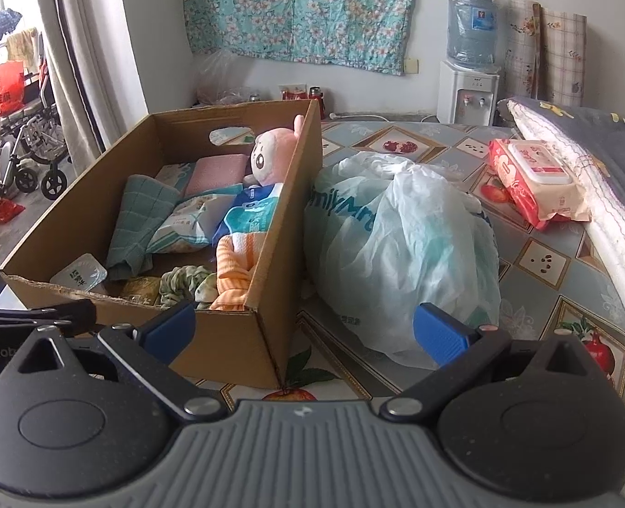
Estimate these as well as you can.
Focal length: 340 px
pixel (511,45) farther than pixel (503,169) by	0.87 metres
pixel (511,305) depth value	0.34 metres
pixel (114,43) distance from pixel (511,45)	2.04 metres
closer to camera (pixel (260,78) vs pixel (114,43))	pixel (114,43)
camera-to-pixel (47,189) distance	1.46 metres
